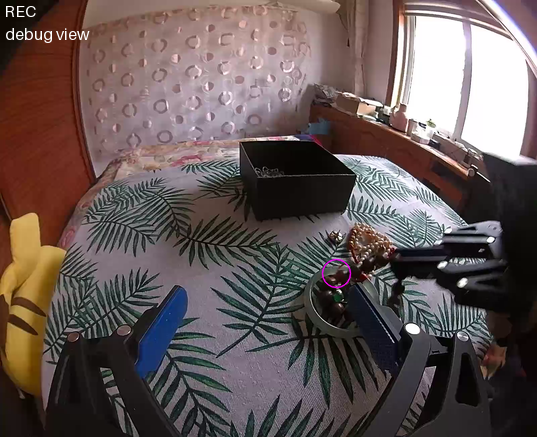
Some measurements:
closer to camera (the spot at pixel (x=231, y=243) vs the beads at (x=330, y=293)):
beads at (x=330, y=293)
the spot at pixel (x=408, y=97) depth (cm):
137.2
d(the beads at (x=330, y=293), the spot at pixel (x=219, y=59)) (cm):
212.2
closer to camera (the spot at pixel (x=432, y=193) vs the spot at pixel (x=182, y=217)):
spot at pixel (x=182, y=217)
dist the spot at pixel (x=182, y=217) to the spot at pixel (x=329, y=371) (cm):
22.8
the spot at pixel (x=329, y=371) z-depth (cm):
12.0
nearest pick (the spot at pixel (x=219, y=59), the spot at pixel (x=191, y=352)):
spot at pixel (x=191, y=352)
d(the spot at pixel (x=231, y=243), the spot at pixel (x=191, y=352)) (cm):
11.9
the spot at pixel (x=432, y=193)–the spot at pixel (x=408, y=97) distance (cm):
188.6
